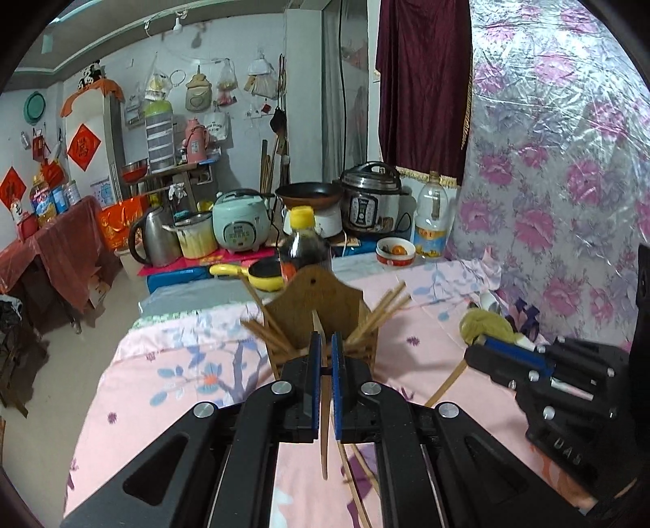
In this picture, how far from the camera is the pink deer-print tablecloth at (171,378)? Roughly is fine.
Answer: 37 centimetres
ok so the point at (397,342) and the point at (338,342), which one is further away from the camera in this shot
Answer: the point at (397,342)
Can you tell if the point at (241,197) is more than 150 centimetres away from the camera? (yes/no)
Answer: no
Depth reading at the point at (435,240)? Roughly is fine.
Answer: 72 centimetres
From where this photo was taken, how far away is the point at (514,412)? Roughly is fine.
Answer: 27 centimetres
Is the point at (460,100) at less than 30 centimetres from the camera? (yes/no)
Answer: no
Quick one: depth of the point at (523,316)? Roughly is fine.
Answer: 38 centimetres
Compute the norm of the vector from the point at (460,100) to the point at (523,316). Roughly is fine.
Answer: 60 centimetres
